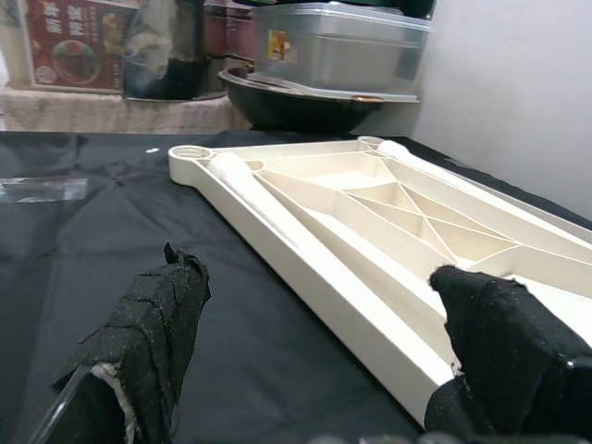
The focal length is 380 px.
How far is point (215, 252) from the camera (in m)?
0.32
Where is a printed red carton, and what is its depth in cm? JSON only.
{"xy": [69, 46], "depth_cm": 73.7}
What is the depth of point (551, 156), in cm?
55.8
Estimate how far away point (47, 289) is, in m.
0.25
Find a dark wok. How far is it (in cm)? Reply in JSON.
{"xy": [296, 102], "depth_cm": 65.4}
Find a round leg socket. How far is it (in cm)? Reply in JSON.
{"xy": [189, 153], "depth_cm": 43.7}
